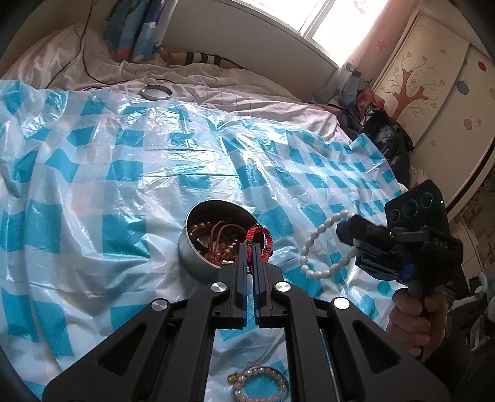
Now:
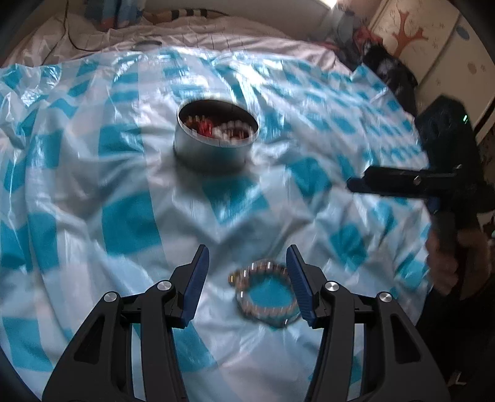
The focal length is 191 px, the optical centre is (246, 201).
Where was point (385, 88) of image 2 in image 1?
[382, 159]
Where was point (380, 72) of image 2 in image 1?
[379, 140]
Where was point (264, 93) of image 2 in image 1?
[268, 181]
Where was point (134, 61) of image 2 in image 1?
[141, 113]
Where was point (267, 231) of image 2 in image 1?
[262, 341]
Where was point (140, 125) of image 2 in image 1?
[145, 219]
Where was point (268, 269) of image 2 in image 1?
[261, 371]
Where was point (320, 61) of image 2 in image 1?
[323, 128]
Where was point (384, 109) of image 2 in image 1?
[379, 181]
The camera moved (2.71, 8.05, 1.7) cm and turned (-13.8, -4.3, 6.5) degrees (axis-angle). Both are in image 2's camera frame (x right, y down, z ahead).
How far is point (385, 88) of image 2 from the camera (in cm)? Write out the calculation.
Match in image 1: (382, 159)
Lens distortion: too large to triangulate
Depth by eye ≈ 58.0 cm
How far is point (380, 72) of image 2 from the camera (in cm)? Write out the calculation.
Match in image 1: (379, 140)
Lens distortion: too large to triangulate
Depth by eye ≈ 62.3 cm
